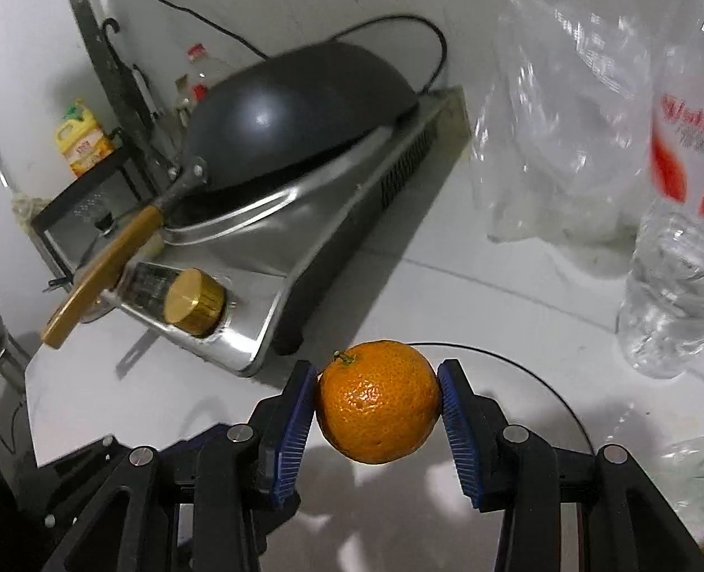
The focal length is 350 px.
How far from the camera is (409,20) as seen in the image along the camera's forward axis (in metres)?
0.36

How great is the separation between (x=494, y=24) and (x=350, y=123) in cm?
25.2

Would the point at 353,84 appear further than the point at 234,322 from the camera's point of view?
Yes

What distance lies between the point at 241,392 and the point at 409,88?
35.3 cm

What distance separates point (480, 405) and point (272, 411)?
56 mm

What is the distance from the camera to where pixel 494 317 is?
21.6cm

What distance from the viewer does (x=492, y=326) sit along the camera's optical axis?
0.21m

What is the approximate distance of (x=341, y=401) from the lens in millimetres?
97

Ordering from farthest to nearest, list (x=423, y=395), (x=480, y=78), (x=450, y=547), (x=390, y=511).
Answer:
(x=480, y=78) > (x=390, y=511) > (x=450, y=547) > (x=423, y=395)

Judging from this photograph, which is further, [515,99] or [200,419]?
[200,419]

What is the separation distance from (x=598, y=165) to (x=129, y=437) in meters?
0.40

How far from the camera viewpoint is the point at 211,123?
29.3 centimetres

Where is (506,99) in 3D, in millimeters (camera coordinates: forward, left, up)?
(187, -100, 123)

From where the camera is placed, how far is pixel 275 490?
0.06 m

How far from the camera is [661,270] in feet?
0.35

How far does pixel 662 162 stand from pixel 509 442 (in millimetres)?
119

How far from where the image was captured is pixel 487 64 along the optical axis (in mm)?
359

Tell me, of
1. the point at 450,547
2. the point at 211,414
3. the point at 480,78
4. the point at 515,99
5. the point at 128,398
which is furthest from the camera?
the point at 480,78

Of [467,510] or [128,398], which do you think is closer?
[467,510]

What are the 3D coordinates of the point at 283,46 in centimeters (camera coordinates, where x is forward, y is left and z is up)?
(48.5, 12.6, 41.1)

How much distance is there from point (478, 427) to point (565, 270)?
0.20 metres

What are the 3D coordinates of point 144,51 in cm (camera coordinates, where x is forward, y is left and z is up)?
(62.7, 56.4, 60.6)

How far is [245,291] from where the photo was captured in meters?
0.20
